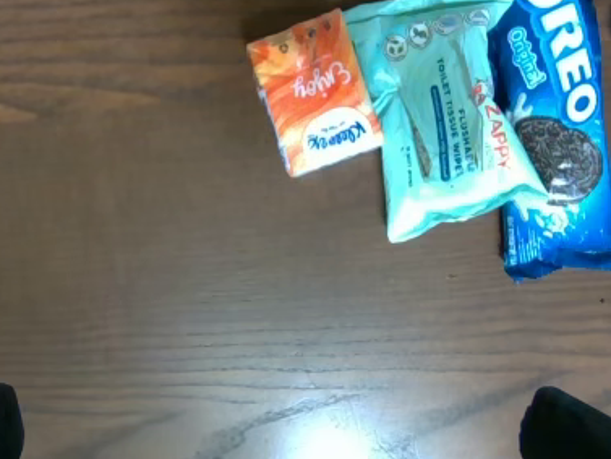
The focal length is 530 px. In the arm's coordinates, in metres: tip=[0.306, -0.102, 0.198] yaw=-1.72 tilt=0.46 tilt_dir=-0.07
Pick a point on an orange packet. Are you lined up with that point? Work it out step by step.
Orange packet: pixel (311, 94)
Going straight down, the gripper lands at: (280, 290)
Gap right in the image: about 0.016 m
Gap up in the image: about 0.104 m
Image right, in the arm's axes = (cos(yaw), sin(yaw)) = (cos(-1.72), sin(-1.72)) = (-0.149, -0.989)
Image up, in the arm's axes = (-sin(yaw), cos(yaw)) = (0.989, -0.149)
Move = gap right * image right + gap up * image up = 0.016 * (-0.149, -0.989) + 0.104 * (0.989, -0.149) = (0.100, -0.031) m
New position = tip + move = (0.306, -0.102) + (0.100, -0.031) = (0.406, -0.133) m
Length of the move = sqrt(0.100^2 + (-0.031)^2) = 0.105 m
Lined up (within 0.02 m)? 0.105 >= 0.02, so no
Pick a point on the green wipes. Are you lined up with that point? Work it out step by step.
Green wipes: pixel (444, 112)
Going straight down, the gripper lands at: (280, 290)
Gap right in the image: about 0.081 m
Gap up in the image: about 0.093 m
Image right, in the arm's axes = (cos(yaw), sin(yaw)) = (cos(-1.72), sin(-1.72)) = (-0.149, -0.989)
Image up, in the arm's axes = (-sin(yaw), cos(yaw)) = (0.989, -0.149)
Move = gap right * image right + gap up * image up = 0.081 * (-0.149, -0.989) + 0.093 * (0.989, -0.149) = (0.080, -0.094) m
New position = tip + move = (0.306, -0.102) + (0.080, -0.094) = (0.386, -0.196) m
Length of the move = sqrt(0.080^2 + (-0.094)^2) = 0.123 m
Lined up (within 0.02 m)? 0.123 >= 0.02, so no
